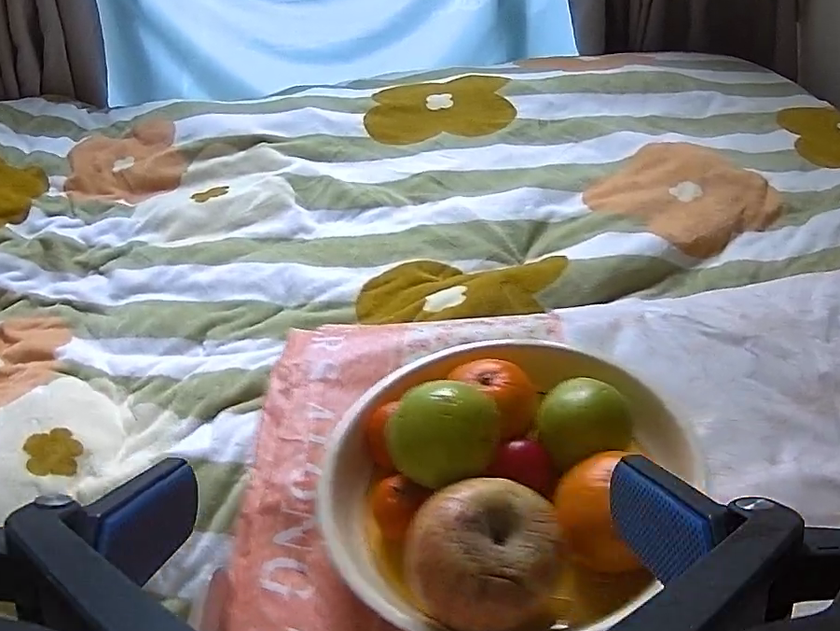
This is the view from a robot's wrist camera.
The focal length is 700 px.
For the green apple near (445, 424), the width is 0.051 m.
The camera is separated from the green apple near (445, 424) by 0.319 m.
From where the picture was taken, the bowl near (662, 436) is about 0.356 m away.
